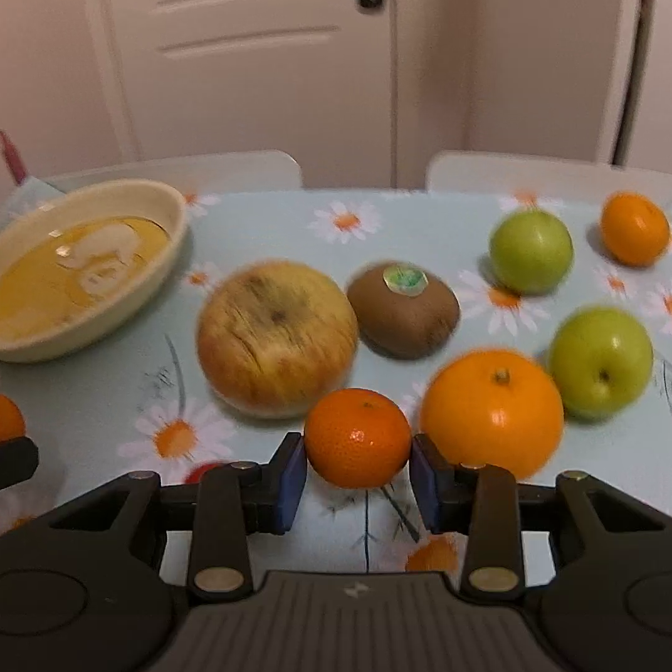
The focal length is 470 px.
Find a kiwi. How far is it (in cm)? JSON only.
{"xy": [405, 308], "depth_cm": 22.7}
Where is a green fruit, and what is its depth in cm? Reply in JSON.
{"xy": [530, 243], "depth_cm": 25.5}
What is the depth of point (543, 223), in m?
0.256
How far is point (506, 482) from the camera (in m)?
0.089
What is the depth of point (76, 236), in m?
0.345
